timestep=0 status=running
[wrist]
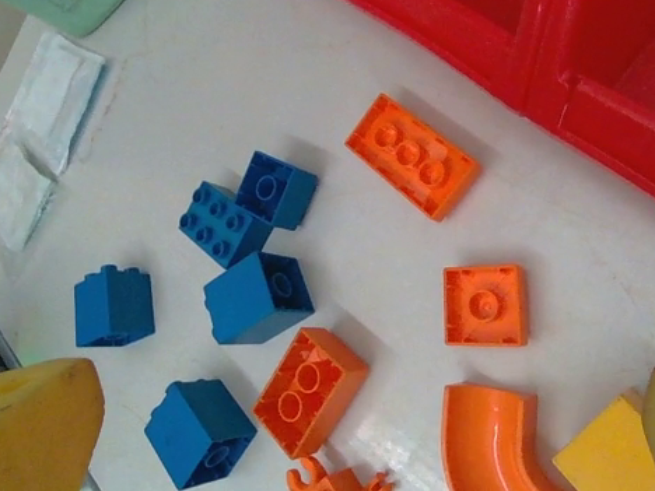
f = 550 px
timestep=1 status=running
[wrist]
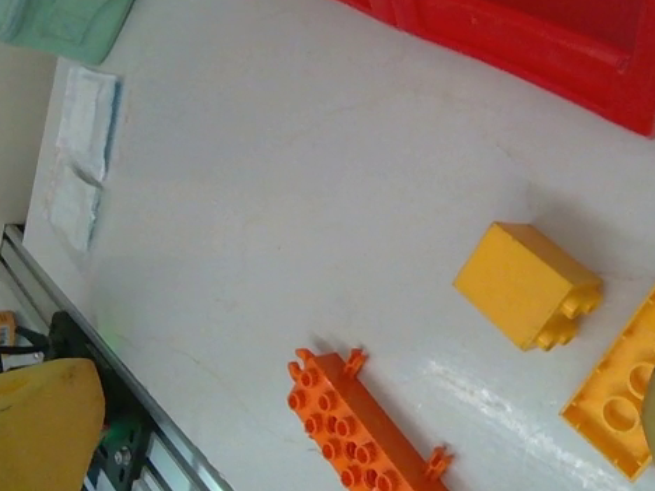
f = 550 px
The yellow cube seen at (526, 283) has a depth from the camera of 200 millimetres.
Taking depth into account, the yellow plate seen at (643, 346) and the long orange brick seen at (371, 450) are 131 millimetres apart.
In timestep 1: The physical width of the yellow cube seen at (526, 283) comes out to 50 millimetres.
